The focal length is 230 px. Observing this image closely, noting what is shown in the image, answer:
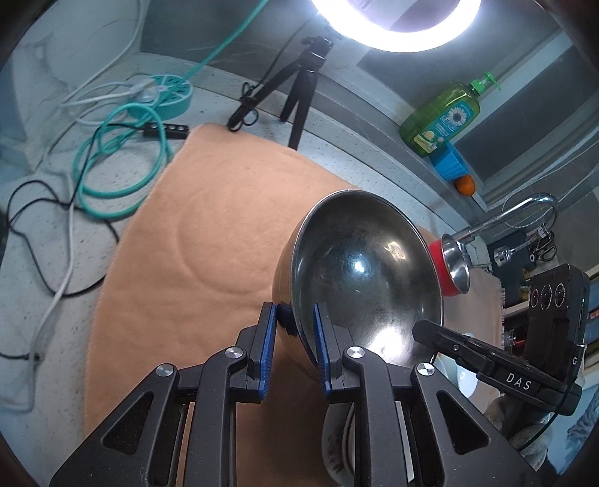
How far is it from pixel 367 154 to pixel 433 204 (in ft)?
0.79

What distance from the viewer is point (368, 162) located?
44.9 cm

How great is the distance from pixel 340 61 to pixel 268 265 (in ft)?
1.48

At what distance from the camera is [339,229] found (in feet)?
0.55

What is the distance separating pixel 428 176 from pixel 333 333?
51.5 centimetres

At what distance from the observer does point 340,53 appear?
34.4 centimetres

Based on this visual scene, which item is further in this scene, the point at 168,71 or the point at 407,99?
the point at 407,99

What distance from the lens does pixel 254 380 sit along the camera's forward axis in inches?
2.67

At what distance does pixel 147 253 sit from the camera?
0.17 meters

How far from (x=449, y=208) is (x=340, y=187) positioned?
406mm

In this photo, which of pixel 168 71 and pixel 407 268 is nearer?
pixel 407 268

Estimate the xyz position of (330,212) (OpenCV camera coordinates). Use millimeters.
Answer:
(24, -25, 156)

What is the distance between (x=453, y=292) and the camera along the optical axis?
297 millimetres

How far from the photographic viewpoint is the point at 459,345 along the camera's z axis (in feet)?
0.39

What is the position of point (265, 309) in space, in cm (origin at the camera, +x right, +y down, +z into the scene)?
(-1.5, 3.0, 11.1)

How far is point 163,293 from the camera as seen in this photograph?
0.544 ft

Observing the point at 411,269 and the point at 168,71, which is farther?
the point at 168,71

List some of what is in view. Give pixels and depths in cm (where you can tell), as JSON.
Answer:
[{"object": "faucet", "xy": [507, 213]}, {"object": "tan mat", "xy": [210, 240], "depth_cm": 20.4}]
